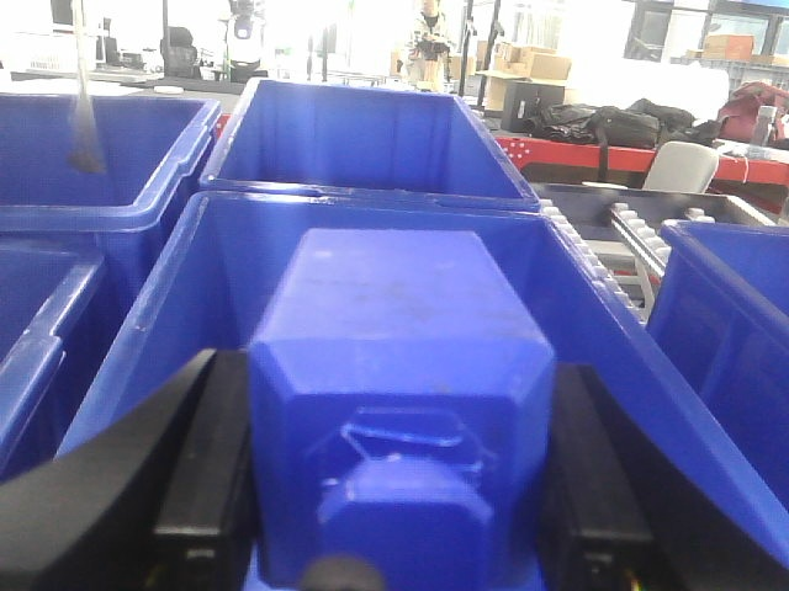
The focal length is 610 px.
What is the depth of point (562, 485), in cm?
8.1
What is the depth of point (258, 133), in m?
0.924
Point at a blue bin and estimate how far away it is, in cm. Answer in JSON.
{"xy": [294, 138], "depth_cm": 101.6}
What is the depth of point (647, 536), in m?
0.071
